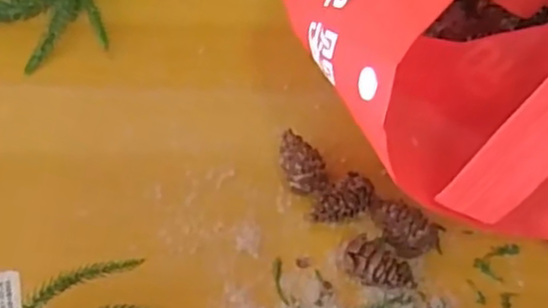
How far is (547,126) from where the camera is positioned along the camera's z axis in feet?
0.766

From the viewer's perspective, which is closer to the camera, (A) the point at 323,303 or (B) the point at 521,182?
(B) the point at 521,182

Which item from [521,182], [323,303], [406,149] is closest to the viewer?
[521,182]

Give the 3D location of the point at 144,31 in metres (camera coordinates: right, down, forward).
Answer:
(-0.079, -0.074, 0.437)

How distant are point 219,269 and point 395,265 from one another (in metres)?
0.090

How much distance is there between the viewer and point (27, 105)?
0.414 m

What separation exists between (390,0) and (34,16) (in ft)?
0.889

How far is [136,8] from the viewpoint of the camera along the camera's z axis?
0.445 metres

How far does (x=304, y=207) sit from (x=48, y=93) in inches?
6.52

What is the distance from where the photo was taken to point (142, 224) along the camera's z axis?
38.0cm

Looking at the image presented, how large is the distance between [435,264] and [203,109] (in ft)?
0.510

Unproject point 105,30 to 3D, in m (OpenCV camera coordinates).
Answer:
(-0.102, -0.075, 0.435)

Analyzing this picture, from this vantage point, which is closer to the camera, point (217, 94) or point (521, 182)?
point (521, 182)

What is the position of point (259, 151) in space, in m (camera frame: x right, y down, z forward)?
(-0.008, -0.001, 0.393)

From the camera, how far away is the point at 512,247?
36.2 centimetres

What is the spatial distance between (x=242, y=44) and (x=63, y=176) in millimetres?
130

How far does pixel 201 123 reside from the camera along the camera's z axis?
1.326ft

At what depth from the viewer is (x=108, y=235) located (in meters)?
0.377

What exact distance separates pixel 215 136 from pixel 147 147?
0.126 ft

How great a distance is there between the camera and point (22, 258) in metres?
0.375

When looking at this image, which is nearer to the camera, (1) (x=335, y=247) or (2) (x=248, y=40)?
(1) (x=335, y=247)

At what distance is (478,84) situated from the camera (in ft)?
0.874

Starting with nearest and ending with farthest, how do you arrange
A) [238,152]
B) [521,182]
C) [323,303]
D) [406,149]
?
1. [521,182]
2. [406,149]
3. [323,303]
4. [238,152]
